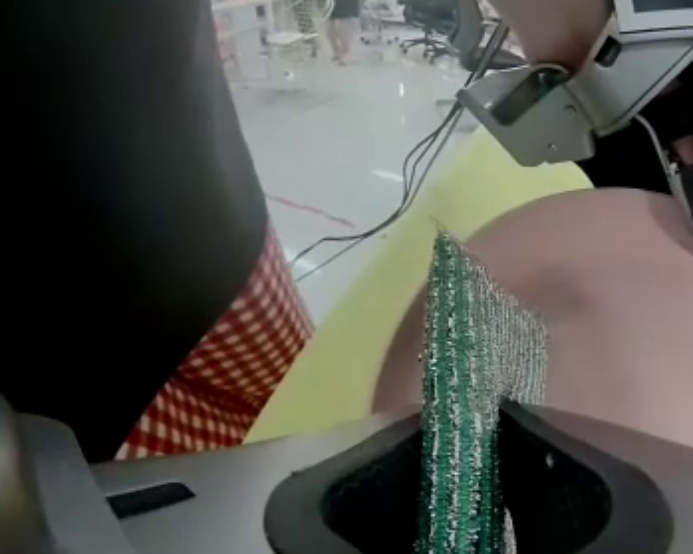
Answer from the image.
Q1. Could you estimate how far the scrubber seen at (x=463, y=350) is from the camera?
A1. Close to 8.8 centimetres.

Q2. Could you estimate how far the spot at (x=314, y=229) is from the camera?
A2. Close to 126.7 centimetres.

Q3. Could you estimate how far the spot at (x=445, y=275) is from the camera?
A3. Close to 9.8 centimetres.

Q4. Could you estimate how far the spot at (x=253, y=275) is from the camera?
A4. Close to 24.8 centimetres.

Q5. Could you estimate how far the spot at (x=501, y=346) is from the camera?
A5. Close to 9.2 centimetres.

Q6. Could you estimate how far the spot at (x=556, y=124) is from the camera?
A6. Close to 10.2 centimetres.

